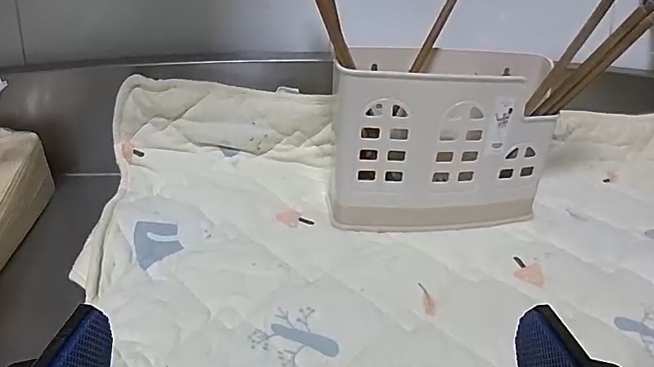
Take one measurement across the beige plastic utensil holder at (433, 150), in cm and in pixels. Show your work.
Physical size ≈ 15.3 cm
Opposite edges: (441, 228), (446, 51)
Apparent size = √((446 - 441)² + (228 - 51)²) = 177 px
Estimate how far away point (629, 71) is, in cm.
51.4
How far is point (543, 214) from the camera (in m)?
0.449
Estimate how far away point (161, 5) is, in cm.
46.2
